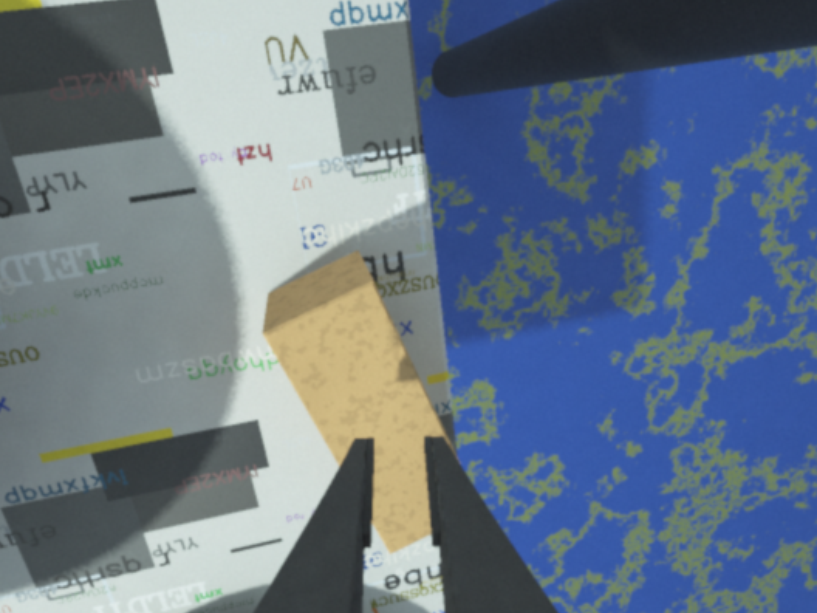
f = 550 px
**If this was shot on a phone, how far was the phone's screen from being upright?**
around 68 degrees

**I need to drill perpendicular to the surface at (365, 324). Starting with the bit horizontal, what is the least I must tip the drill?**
around 90 degrees

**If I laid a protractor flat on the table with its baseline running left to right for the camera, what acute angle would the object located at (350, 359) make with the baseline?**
around 67 degrees

